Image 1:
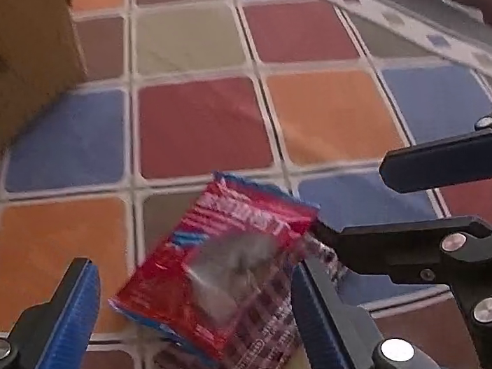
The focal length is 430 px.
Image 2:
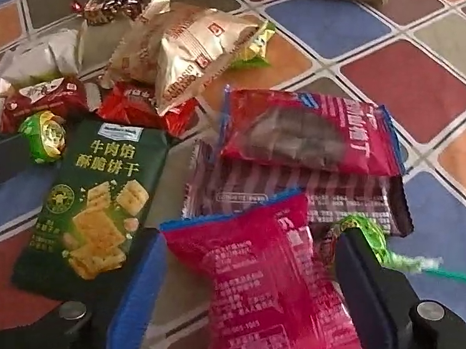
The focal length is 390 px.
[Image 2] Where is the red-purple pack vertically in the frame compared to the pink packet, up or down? Up.
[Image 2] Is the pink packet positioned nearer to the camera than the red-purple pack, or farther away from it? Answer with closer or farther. Closer.
